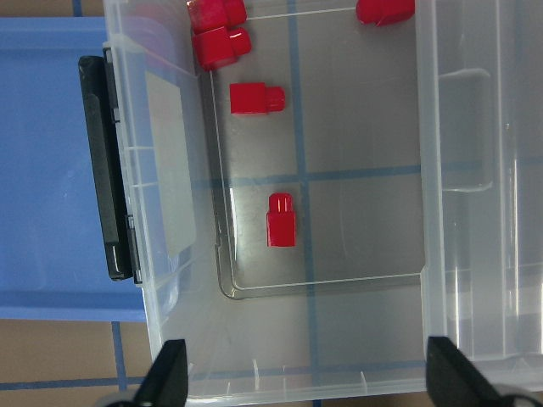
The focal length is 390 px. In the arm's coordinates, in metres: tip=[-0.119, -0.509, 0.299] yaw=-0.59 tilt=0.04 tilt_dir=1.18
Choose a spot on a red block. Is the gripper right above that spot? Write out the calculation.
Red block: at (282, 216)
Going straight down, the gripper lands at: (289, 240)
Gap right in the image ≈ -0.007 m
Gap up in the image ≈ 0.025 m
Image right, in the arm's axes = (cos(yaw), sin(yaw)) = (cos(-0.59), sin(-0.59)) = (0.831, -0.556)
Image up, in the arm's axes = (-sin(yaw), cos(yaw)) = (0.556, 0.831)
Move = gap right × image right + gap up × image up = -0.007 × (0.831, -0.556) + 0.025 × (0.556, 0.831) = (0.008, 0.025) m
Goal = tip + move = (-0.119, -0.509) + (0.008, 0.025) = (-0.111, -0.484) m
Length of the move = √(0.008² + 0.025²) = 0.026 m
Lined up (within 0.02 m)? 0.026 ≥ 0.02, so no
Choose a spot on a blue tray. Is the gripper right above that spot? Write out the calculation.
Blue tray: at (53, 270)
Going straight down, the gripper lands at: (289, 240)
Gap right in the image ≈ -0.283 m
Gap up in the image ≈ -0.041 m
Image right, in the arm's axes = (cos(yaw), sin(yaw)) = (cos(-0.59), sin(-0.59)) = (0.831, -0.556)
Image up, in the arm's axes = (-sin(yaw), cos(yaw)) = (0.556, 0.831)
Move = gap right × image right + gap up × image up = -0.283 × (0.831, -0.556) + (-0.041) × (0.556, 0.831) = (-0.258, 0.123) m
Goal = tip + move = (-0.119, -0.509) + (-0.258, 0.123) = (-0.377, -0.386) m
Length of the move = √((-0.258)² + 0.123²) = 0.286 m
Lined up (within 0.02 m)? 0.286 ≥ 0.02, so no
